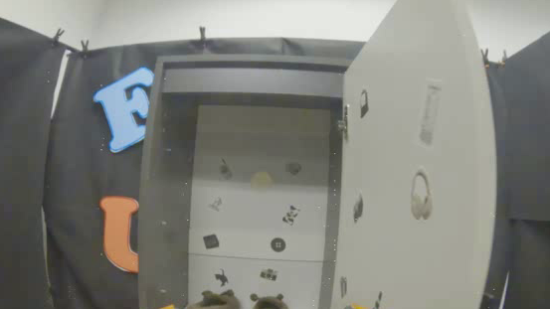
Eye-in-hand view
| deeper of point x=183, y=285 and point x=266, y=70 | point x=183, y=285 |
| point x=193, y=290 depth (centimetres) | 74.8 |
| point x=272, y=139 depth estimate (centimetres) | 83.2 |
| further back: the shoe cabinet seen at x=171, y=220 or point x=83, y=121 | point x=83, y=121 |
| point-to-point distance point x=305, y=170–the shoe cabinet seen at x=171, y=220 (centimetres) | 36.1 |
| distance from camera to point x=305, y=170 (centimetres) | 81.5 |
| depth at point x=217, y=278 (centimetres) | 75.5 |
